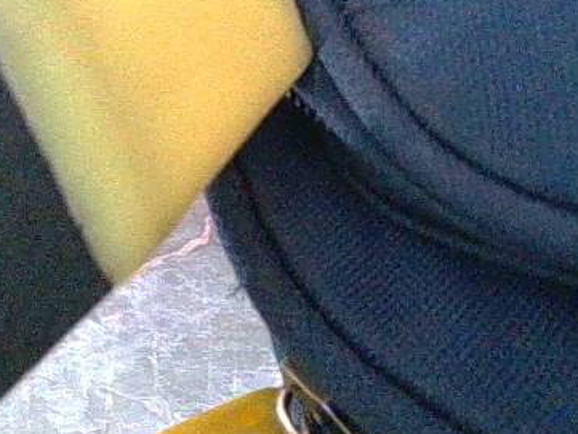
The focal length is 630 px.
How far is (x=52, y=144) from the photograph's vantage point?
0.044m

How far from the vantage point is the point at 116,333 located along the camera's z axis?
0.226 metres

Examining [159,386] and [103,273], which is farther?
[159,386]

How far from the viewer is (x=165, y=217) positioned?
1.90 inches

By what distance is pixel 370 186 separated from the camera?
8.3 cm

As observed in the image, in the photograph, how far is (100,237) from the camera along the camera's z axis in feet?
0.149

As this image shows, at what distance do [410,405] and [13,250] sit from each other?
42 mm

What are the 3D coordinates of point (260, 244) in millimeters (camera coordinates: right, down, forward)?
(-3, 3, 78)

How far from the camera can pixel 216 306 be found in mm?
203

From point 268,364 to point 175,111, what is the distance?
0.494ft

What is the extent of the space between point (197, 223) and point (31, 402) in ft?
0.348

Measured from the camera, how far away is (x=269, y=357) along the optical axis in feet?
0.626

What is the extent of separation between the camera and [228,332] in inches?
7.86

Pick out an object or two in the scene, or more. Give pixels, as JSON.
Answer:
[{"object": "small metal zip ring", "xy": [308, 426]}]

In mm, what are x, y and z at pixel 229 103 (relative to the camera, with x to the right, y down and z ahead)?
(-5, -10, 56)

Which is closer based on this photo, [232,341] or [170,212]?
[170,212]

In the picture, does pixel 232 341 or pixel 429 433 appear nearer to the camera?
pixel 429 433
